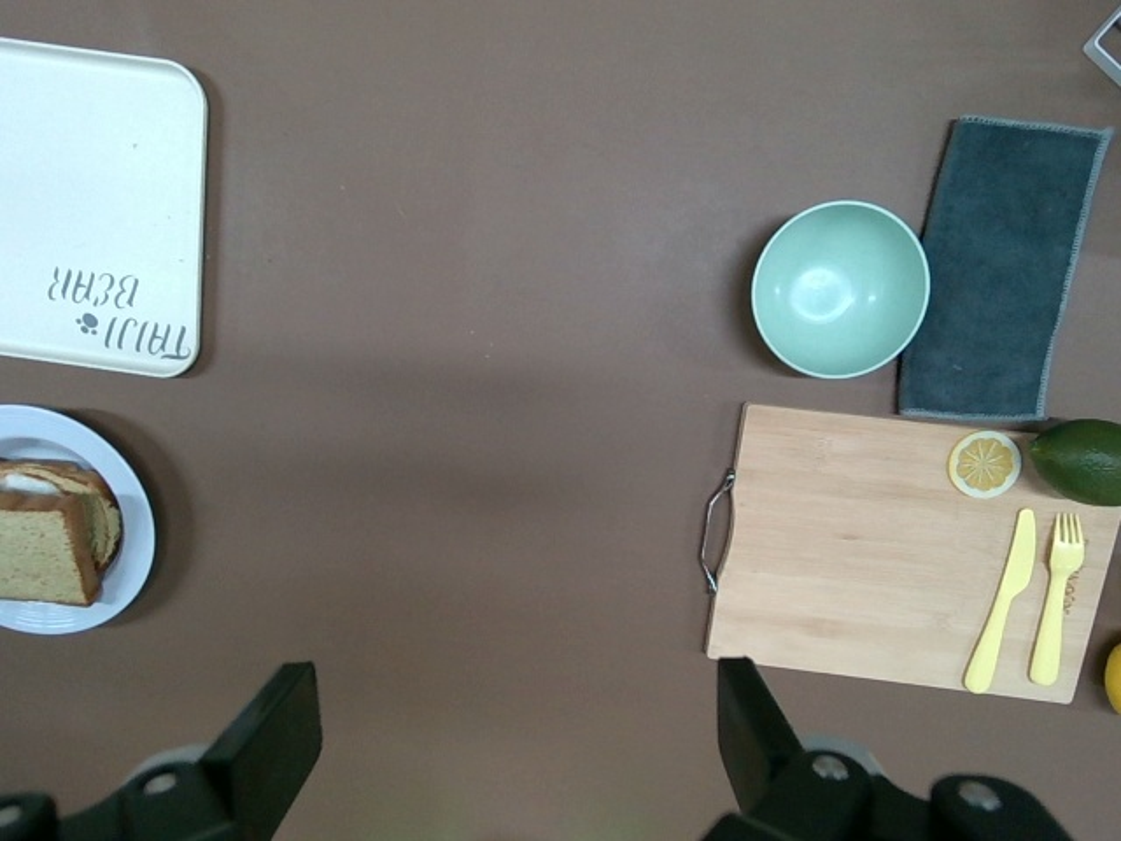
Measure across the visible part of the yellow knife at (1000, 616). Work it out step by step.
Actual size ≈ 16.8 cm
Endpoints: (975, 692), (1034, 514)
Size in pixels = √((1034 - 975)² + (692 - 514)²) = 188 px
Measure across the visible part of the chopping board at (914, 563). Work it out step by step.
Actual size ≈ 23.5 cm
Endpoints: (900, 680), (933, 423)
Size in pixels = √((933 - 900)² + (680 - 423)²) = 259 px
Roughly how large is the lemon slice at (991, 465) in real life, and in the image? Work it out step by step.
Actual size ≈ 5.9 cm
Endpoints: (948, 465), (1020, 465)
Size in pixels = 1020 - 948 = 72 px
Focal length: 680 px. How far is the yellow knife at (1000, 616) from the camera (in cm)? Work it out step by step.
Depth = focal length · actual size / size in pixels = 680 · 16.8 / 188 = 60.8 cm
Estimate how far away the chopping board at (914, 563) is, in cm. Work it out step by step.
Depth = focal length · actual size / size in pixels = 680 · 23.5 / 259 = 61.7 cm
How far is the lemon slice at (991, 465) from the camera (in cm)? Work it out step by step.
Depth = focal length · actual size / size in pixels = 680 · 5.9 / 72 = 55.7 cm
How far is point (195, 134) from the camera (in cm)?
57.1
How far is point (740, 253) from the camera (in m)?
0.563
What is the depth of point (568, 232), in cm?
56.9
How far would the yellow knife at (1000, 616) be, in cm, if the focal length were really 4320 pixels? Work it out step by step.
Depth = focal length · actual size / size in pixels = 4320 · 16.8 / 188 = 386.0 cm
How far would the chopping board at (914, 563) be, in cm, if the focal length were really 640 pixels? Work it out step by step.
Depth = focal length · actual size / size in pixels = 640 · 23.5 / 259 = 58.1 cm
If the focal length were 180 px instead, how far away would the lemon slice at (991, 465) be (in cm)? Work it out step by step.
Depth = focal length · actual size / size in pixels = 180 · 5.9 / 72 = 14.8 cm
